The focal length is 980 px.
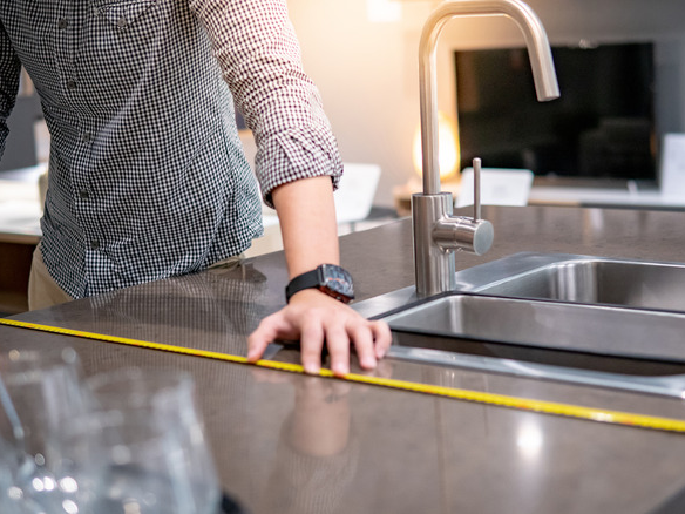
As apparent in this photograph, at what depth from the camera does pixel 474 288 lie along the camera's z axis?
1.24m

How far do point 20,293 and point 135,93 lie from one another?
170cm

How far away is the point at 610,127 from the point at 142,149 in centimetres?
346

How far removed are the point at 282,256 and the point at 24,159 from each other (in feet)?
4.52

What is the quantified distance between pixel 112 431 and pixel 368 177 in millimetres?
3924

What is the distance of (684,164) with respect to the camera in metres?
4.26

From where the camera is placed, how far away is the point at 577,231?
5.19ft

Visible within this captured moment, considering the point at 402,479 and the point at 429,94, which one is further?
the point at 429,94

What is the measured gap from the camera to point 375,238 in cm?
164

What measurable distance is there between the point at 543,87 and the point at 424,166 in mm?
210

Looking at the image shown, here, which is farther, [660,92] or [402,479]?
[660,92]

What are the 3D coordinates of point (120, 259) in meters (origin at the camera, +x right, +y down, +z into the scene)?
(-0.33, 0.00, 1.46)

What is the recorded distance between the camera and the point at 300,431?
766 mm

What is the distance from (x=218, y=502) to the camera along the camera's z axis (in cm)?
59

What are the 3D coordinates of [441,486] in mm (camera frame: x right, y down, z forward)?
(65, 151, 649)

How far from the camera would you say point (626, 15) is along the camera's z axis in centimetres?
445

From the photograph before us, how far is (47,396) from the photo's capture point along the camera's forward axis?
55 centimetres

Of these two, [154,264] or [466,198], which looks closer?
[154,264]

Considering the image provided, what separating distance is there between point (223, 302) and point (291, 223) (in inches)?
6.9

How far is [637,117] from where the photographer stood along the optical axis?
14.4 feet

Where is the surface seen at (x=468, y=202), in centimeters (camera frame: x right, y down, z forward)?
(55, -24, 430)

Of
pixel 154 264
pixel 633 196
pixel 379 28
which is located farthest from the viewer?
pixel 379 28

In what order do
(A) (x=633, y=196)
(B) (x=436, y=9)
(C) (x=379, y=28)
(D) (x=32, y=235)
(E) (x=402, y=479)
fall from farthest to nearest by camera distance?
(C) (x=379, y=28), (A) (x=633, y=196), (D) (x=32, y=235), (B) (x=436, y=9), (E) (x=402, y=479)
